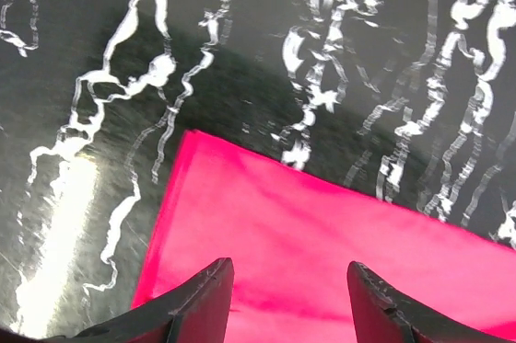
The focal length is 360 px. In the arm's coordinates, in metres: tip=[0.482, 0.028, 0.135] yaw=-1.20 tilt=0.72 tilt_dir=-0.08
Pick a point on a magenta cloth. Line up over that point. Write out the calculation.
Magenta cloth: at (291, 229)
Spot straight below the gripper: (232, 212)
Gap right in the image ≈ 0.046 m
Gap up in the image ≈ -0.017 m
Image right, in the arm's axes = (cos(yaw), sin(yaw)) = (cos(-1.20), sin(-1.20)) = (0.362, -0.932)
Image up, in the arm's axes = (-sin(yaw), cos(yaw)) = (0.932, 0.362)
Move = gap right × image right + gap up × image up = 0.046 × (0.362, -0.932) + (-0.017) × (0.932, 0.362) = (0.001, -0.049) m
New position = tip + move = (0.482, 0.028) + (0.001, -0.049) = (0.483, -0.021) m
Length of the move = √(0.001² + (-0.049)²) = 0.049 m
Lined up already (within 0.02 m)? 0.049 ≥ 0.02, so no
